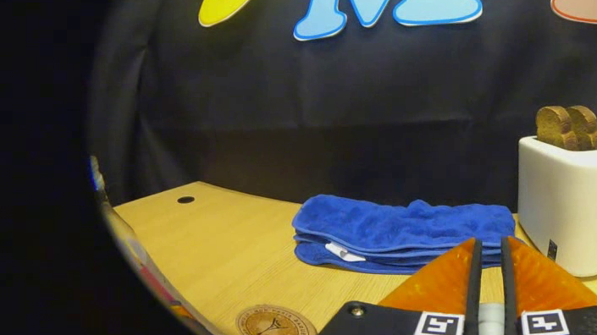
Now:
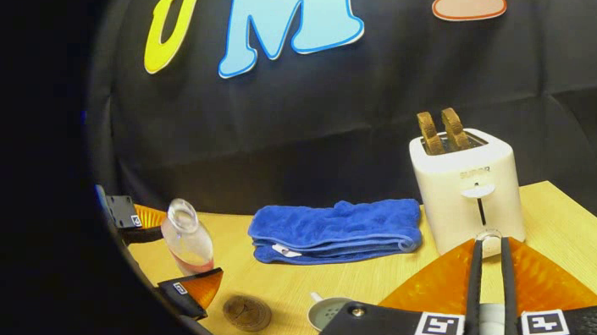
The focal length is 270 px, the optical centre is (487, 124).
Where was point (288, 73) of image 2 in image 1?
[381, 45]
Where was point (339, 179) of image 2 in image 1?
[420, 175]
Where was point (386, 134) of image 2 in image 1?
[484, 130]
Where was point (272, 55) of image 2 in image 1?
[366, 22]
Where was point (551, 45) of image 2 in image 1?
out of view
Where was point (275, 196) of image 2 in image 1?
[338, 185]
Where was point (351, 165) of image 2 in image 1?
[439, 160]
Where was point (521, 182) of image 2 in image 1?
out of view
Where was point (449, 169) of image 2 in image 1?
out of view
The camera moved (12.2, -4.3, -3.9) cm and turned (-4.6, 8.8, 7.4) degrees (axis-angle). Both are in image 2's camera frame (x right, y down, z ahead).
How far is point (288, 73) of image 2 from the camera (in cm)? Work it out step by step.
Match in image 1: (381, 45)
Lens distortion: too large to triangulate
Estimated depth ≈ 40.0 cm
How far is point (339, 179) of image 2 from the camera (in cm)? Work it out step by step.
Match in image 1: (420, 175)
Lens distortion: too large to triangulate
Estimated depth ≈ 46.3 cm
